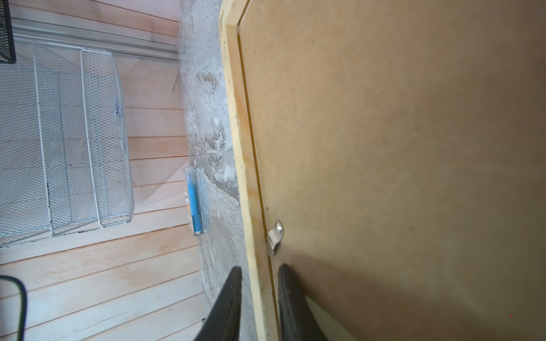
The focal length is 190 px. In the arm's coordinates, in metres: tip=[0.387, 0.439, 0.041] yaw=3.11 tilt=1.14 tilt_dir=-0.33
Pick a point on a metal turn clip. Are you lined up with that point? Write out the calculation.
Metal turn clip: at (274, 236)
Where the gripper would land if it went straight down: (277, 268)
Error right in the image ≈ -0.002 m
Error up in the image ≈ 0.016 m
Image right, in the arm's axes = (cos(yaw), sin(yaw)) = (cos(3.11), sin(3.11)) = (-1.000, 0.032)
Image up, in the arm's axes = (-sin(yaw), cos(yaw)) = (-0.032, -1.000)
Move = error right × image right + error up × image up = -0.002 × (-1.000, 0.032) + 0.016 × (-0.032, -1.000) = (0.001, -0.016) m
Goal = tip + move = (0.387, 0.439) + (0.001, -0.016) = (0.388, 0.423) m
Length of the move = √(0.001² + (-0.016)²) = 0.016 m
Lined up (within 0.02 m)? 0.016 < 0.02, so yes
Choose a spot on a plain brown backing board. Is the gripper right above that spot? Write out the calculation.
Plain brown backing board: at (384, 148)
Where the gripper would land if it went straight down: (277, 268)
Error right in the image ≈ 0.045 m
Error up in the image ≈ 0.062 m
Image right, in the arm's axes = (cos(yaw), sin(yaw)) = (cos(3.11), sin(3.11)) = (-1.000, 0.032)
Image up, in the arm's axes = (-sin(yaw), cos(yaw)) = (-0.032, -1.000)
Move = error right × image right + error up × image up = 0.045 × (-1.000, 0.032) + 0.062 × (-0.032, -1.000) = (-0.047, -0.061) m
Goal = tip + move = (0.387, 0.439) + (-0.047, -0.061) = (0.340, 0.378) m
Length of the move = √((-0.047)² + (-0.061)²) = 0.077 m
Lined up (within 0.02 m)? 0.077 ≥ 0.02, so no
